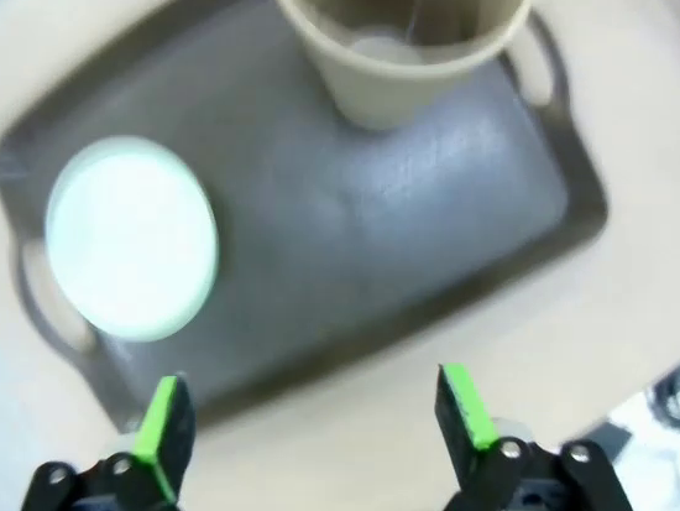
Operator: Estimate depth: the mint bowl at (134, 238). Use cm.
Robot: 24.8 centimetres, roughly.
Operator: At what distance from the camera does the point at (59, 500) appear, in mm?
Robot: Maybe 74 millimetres.
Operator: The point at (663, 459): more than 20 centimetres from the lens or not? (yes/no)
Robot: yes
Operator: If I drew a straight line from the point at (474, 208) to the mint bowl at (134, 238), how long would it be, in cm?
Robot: It's about 21.8 centimetres.
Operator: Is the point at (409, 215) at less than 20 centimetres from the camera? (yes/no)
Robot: no
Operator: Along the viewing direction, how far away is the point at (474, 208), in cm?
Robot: It's about 29.1 centimetres away.
